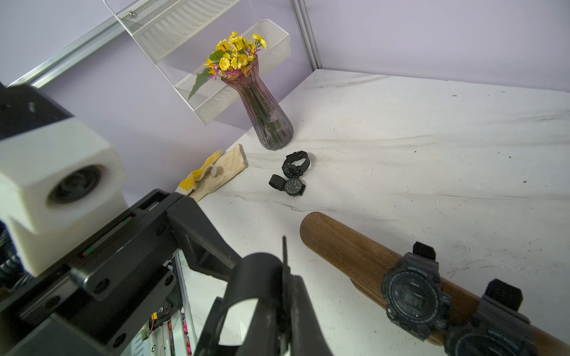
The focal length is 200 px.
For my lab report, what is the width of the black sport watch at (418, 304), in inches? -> It measures about 1.9 inches.
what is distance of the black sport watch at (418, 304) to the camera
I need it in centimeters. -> I'd say 17.7 centimeters.
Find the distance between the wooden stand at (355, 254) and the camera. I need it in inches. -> I'd estimate 9.3 inches.
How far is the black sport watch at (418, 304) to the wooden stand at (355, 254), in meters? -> 0.071 meters or so.
